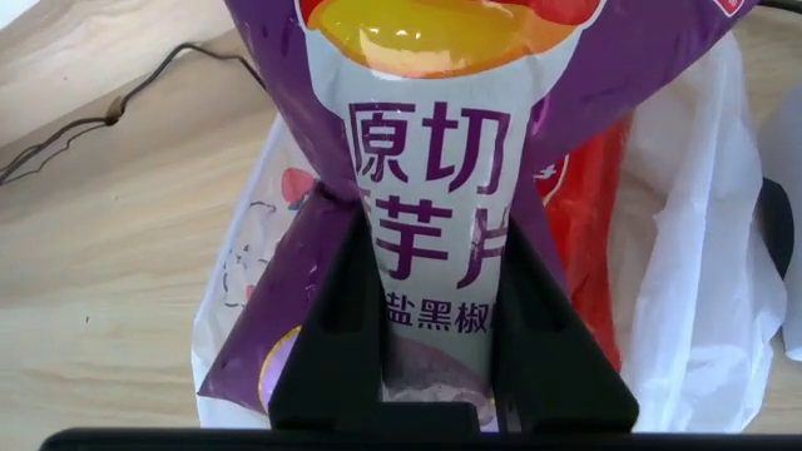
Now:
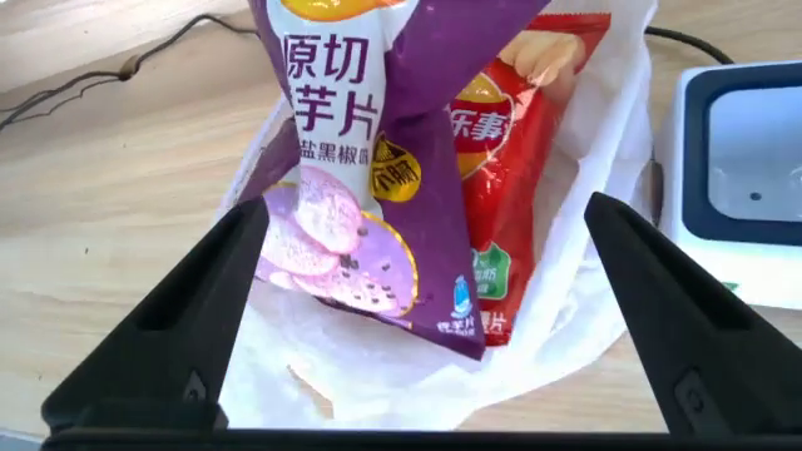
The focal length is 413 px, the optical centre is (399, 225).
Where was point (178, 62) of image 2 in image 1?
[163, 98]
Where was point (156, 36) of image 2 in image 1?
[137, 74]
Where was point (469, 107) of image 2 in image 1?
hidden
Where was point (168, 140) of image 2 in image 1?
[160, 188]
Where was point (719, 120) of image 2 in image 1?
out of view
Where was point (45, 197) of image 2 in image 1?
[42, 261]
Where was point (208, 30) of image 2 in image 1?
[189, 60]
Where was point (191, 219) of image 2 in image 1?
[191, 278]
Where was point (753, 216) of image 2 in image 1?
out of view
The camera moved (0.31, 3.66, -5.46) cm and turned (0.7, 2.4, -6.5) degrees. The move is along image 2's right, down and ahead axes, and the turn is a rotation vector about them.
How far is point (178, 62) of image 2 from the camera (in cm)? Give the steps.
Same point in image 1: (163, 98)
Lens distortion: small
With the camera's turn undone = (163, 98) rotated by (-0.7, -2.4, 6.5) degrees = (157, 73)
Shift in x = 157 - 178 = -21 px
Pixels from centre = 157 - 399 = -242 px
Depth = (focal length * move right - pixels from centre * move ahead) / shift = (413 * 0.31 - (-242) * (-5.46)) / (-21) = (128.03 - 1321.32) / (-21) = -1193.29 / (-21) = 56.8 cm
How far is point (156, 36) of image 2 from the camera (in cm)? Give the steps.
Same point in image 1: (137, 74)
Lens distortion: small
With the camera's turn undone = (137, 74) rotated by (-0.7, -2.4, 6.5) degrees = (133, 45)
Shift in x = 133 - 156 = -23 px
Pixels from centre = 133 - 399 = -266 px
Depth = (focal length * move right - pixels from centre * move ahead) / shift = (413 * 0.31 - (-266) * (-5.46)) / (-23) = (128.03 - 1452.36) / (-23) = -1324.33 / (-23) = 57.6 cm
